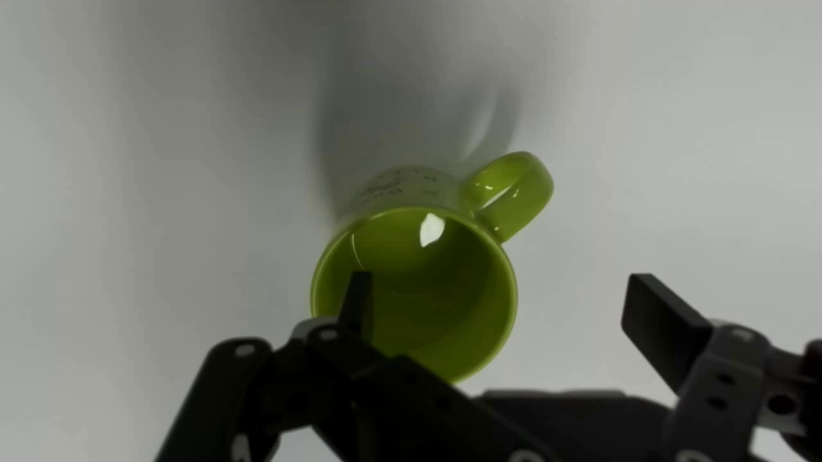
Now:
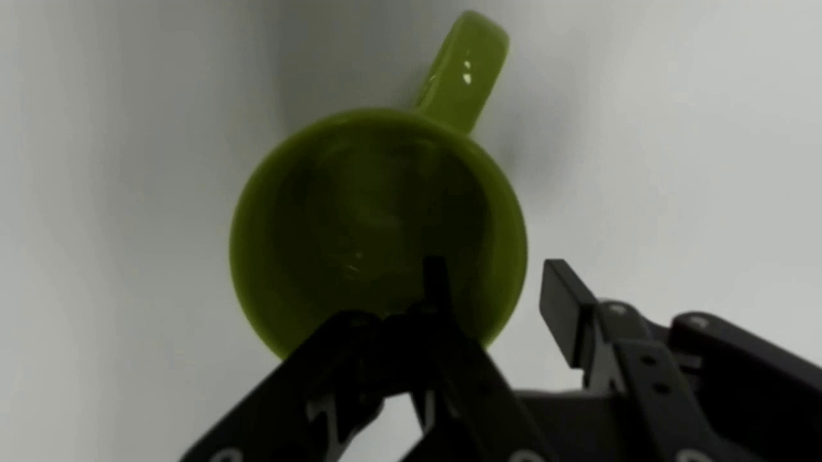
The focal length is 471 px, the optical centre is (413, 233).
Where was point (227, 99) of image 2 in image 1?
[290, 204]
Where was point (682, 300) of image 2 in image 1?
hidden
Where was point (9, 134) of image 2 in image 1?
[133, 240]
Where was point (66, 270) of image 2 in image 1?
[177, 333]
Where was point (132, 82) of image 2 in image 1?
[220, 197]
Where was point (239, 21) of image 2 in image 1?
[296, 149]
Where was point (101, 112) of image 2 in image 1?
[198, 220]
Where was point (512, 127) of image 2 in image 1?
hidden
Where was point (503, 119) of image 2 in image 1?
hidden
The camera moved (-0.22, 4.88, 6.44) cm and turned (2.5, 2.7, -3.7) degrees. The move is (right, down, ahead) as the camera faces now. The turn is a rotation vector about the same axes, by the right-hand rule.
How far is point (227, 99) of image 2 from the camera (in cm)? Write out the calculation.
In image 1: (290, 204)
Lens distortion: small
Corrected for the turn = (290, 204) rotated by (-2.5, -2.7, 3.7) degrees = (268, 216)
Shift in y = 216 − 99 = 117 px
Pixels from centre = 216 − 233 = -17 px
Depth = (focal length × move down − pixels from centre × move ahead) / shift = (471 × 4.88 − (-17) × 6.44) / 117 = (2298.48 − (-109.48)) / 117 = 2407.96 / 117 = 20.6 cm
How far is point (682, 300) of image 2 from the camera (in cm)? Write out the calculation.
In image 1: hidden, so can't triangulate
Depth by eye ≈ 24.2 cm
